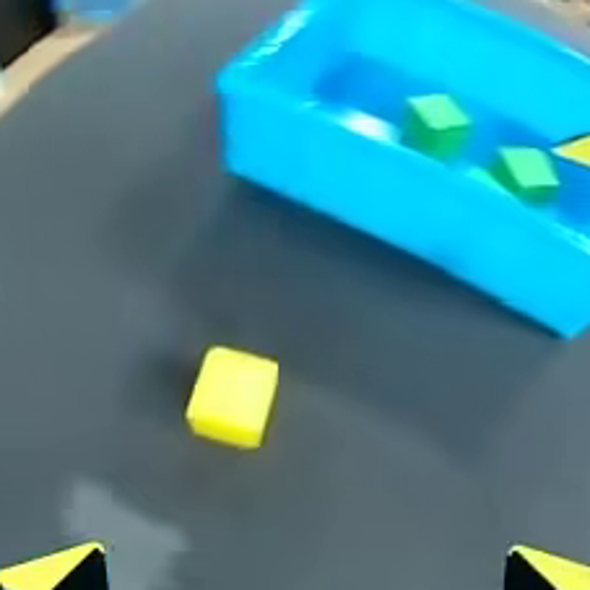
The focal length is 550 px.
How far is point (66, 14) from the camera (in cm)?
138.7
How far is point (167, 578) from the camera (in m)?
0.219
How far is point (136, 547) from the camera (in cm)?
22.3
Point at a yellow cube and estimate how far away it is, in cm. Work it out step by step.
Location: (230, 393)
Edge pixels: (193, 388), (271, 407)
Apparent size = sqrt((271 - 193)**2 + (407 - 388)**2) = 80 px
True size ~ 3.3 cm
Distance = focal length * true size / apparent size = 550 * 3.3 / 80 = 22.7 cm
